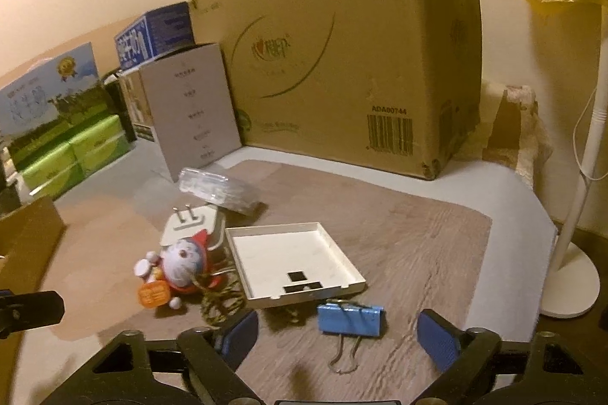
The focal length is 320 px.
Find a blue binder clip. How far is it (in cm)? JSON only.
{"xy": [350, 318], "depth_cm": 19.4}
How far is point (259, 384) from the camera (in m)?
0.179
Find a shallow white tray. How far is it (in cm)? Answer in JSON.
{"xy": [290, 261], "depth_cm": 24.3}
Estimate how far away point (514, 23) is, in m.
0.596
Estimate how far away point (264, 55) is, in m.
0.358
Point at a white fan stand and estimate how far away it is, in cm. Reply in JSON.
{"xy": [569, 283], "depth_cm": 71.0}
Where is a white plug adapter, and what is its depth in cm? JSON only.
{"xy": [190, 226], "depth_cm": 27.2}
